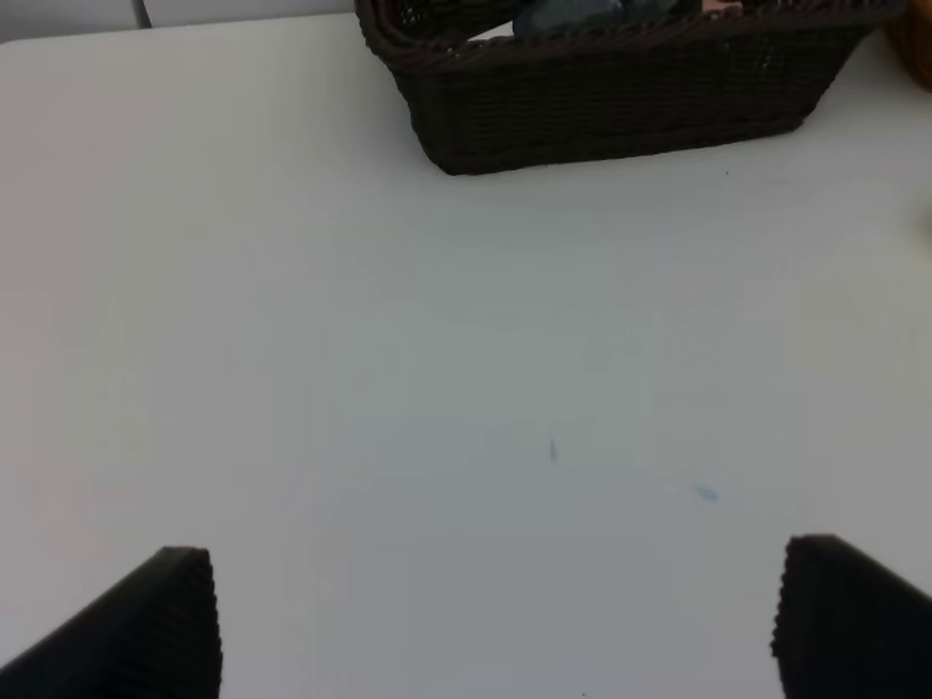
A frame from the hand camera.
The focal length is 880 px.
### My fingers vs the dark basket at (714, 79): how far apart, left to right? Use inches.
Right by 4.7 inches

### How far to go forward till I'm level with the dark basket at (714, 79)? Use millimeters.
364 millimeters

